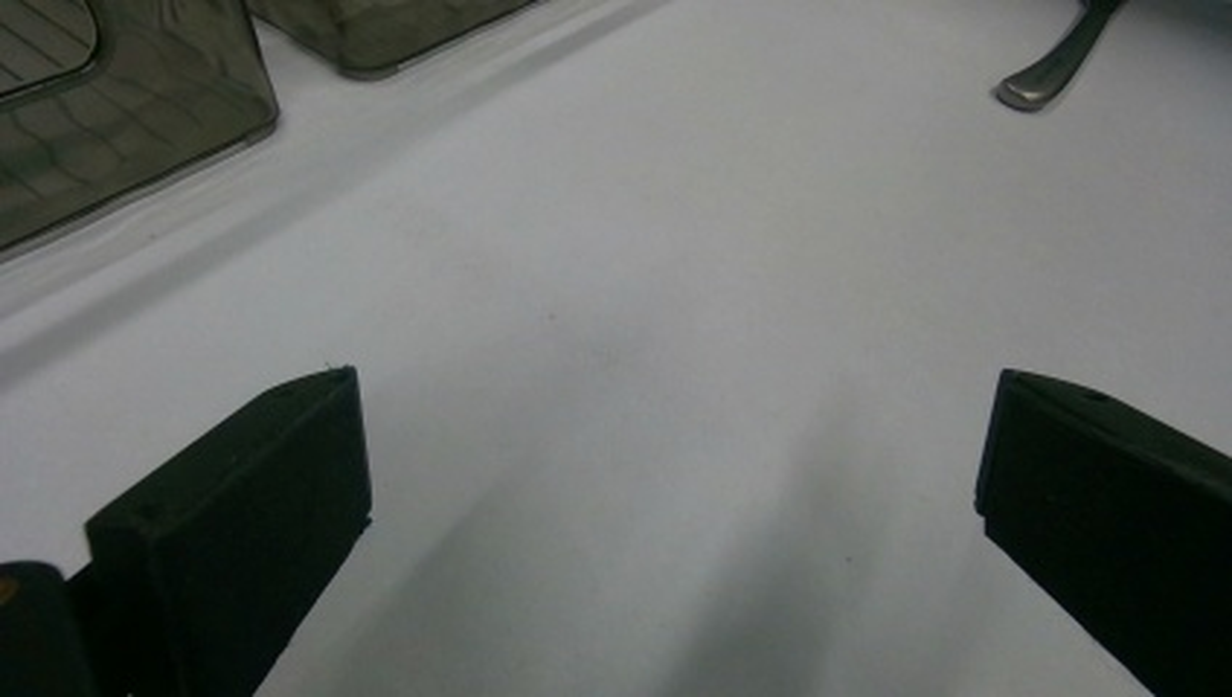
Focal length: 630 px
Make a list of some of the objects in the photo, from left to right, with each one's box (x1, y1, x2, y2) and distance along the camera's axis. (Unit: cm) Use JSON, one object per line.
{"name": "gray transparent plastic tray", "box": [0, 0, 279, 256], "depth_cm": 13.4}
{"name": "metal utensil", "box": [997, 0, 1124, 113], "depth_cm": 23.6}

